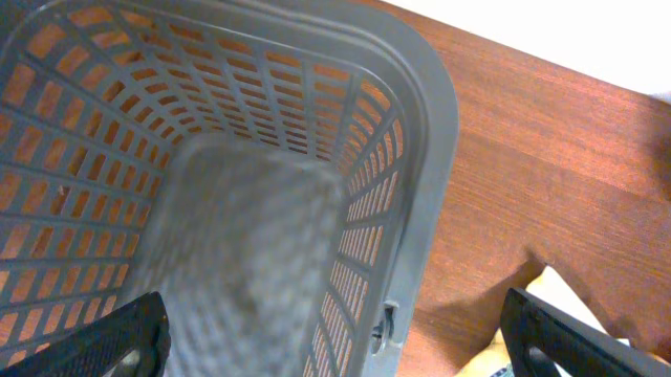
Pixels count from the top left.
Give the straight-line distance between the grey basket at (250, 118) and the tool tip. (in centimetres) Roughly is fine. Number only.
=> 30
